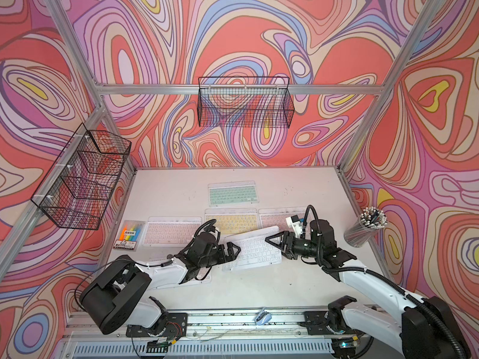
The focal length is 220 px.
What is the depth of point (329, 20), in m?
0.756
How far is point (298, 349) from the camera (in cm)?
71.3
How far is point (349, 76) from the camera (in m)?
0.895
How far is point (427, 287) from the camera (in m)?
0.733
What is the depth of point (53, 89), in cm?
70.6
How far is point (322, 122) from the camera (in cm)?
104.8
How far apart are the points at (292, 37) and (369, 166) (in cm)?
66.0
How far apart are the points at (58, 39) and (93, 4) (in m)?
0.168
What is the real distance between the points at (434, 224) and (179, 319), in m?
0.897
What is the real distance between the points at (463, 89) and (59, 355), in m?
1.473
